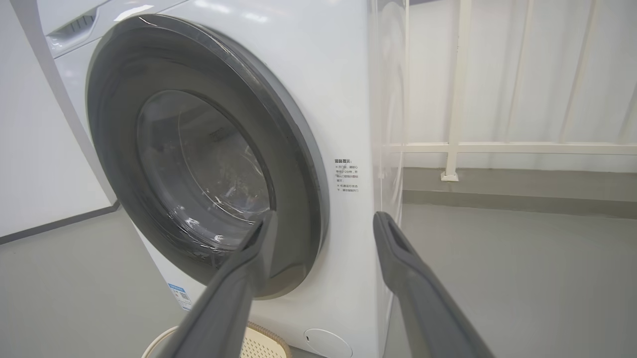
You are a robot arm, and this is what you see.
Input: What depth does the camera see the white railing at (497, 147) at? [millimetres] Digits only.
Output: 923
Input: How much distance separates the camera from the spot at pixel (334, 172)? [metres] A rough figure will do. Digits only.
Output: 0.32
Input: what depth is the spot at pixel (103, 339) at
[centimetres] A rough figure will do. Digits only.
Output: 66
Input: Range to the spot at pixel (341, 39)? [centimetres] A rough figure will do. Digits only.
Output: 25
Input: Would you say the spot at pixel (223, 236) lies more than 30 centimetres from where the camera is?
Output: yes
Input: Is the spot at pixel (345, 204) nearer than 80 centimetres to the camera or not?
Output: yes
